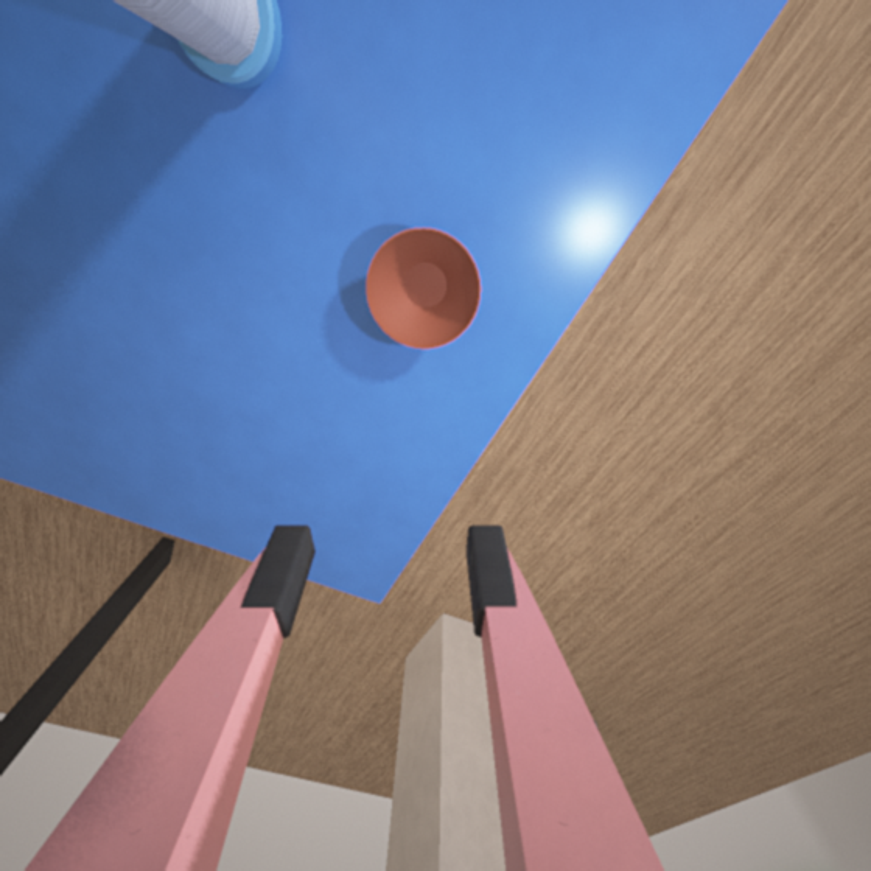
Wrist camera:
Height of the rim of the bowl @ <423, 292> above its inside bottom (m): 0.045
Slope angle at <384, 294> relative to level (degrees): 52
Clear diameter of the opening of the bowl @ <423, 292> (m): 0.116
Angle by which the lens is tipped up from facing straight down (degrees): 31
